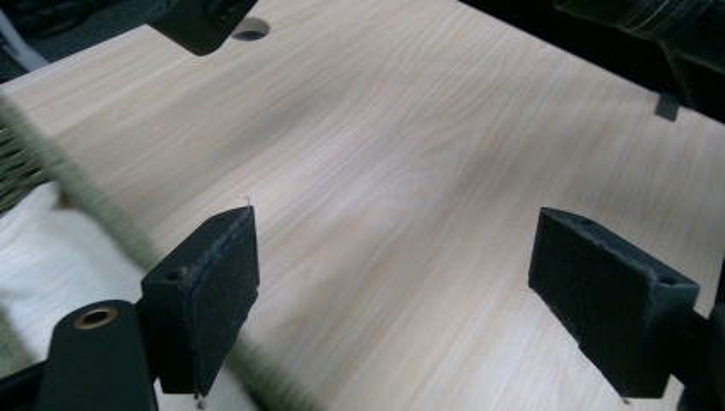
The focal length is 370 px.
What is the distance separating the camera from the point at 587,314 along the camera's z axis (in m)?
0.079

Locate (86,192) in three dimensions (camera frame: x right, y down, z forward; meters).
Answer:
(-0.217, -0.010, 0.289)

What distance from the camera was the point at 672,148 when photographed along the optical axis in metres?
0.387

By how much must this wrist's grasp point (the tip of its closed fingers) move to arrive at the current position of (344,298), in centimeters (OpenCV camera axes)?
(-2.2, 5.8, 15.0)

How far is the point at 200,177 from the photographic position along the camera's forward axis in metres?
0.308

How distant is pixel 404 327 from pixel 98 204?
24.9 centimetres

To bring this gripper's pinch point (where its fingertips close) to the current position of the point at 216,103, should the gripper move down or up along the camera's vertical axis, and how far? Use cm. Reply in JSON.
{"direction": "up", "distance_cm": 10.6}

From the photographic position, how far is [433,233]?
30.0 centimetres

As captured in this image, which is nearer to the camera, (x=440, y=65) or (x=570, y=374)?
(x=570, y=374)

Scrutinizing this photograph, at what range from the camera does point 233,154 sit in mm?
324

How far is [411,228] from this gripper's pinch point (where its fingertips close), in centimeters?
19.0

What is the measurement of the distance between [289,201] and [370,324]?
0.385 ft

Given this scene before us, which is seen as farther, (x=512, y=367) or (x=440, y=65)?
(x=440, y=65)

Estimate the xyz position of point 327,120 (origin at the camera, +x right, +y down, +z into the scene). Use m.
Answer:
(-0.034, -0.082, 0.359)

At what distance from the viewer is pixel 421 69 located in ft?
1.371

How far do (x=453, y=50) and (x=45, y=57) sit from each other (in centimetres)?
157.8

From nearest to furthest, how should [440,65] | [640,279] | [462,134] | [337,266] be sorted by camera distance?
1. [640,279]
2. [337,266]
3. [462,134]
4. [440,65]

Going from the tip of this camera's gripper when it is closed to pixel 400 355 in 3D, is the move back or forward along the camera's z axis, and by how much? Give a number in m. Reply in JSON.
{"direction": "forward", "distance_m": 0.133}

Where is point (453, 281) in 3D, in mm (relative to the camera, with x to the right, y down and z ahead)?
(69, 57, 279)

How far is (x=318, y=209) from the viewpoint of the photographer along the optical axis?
0.989 feet

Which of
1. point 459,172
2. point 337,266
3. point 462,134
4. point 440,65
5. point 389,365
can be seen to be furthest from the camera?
point 440,65

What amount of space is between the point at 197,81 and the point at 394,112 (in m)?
0.200

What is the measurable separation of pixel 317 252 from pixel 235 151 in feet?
0.401

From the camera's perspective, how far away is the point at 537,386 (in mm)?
245

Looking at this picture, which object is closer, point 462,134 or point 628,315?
point 628,315

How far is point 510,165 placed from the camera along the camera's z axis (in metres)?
0.350

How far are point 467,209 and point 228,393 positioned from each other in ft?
0.732
